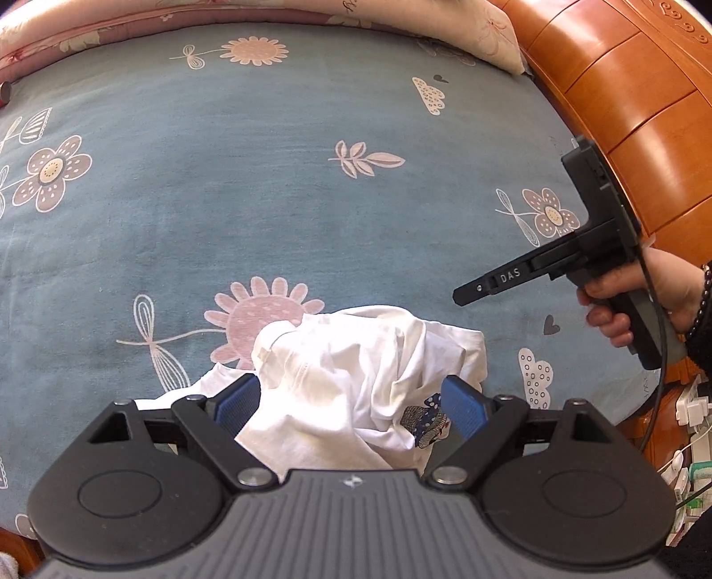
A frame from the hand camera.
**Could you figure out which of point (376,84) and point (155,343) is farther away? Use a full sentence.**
Of point (376,84) and point (155,343), the one with the larger depth is point (376,84).

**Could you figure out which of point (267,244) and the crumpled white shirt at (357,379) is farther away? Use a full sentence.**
Of point (267,244) and the crumpled white shirt at (357,379), the one with the larger depth is point (267,244).

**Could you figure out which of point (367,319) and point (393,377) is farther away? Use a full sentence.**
Of point (367,319) and point (393,377), the one with the larger depth is point (367,319).

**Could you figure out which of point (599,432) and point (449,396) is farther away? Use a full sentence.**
Of point (599,432) and point (449,396), the one with the larger depth is point (449,396).

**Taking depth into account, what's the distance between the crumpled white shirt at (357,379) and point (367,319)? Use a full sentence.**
Point (367,319) lies at a distance from the crumpled white shirt at (357,379) of about 6.9 cm.

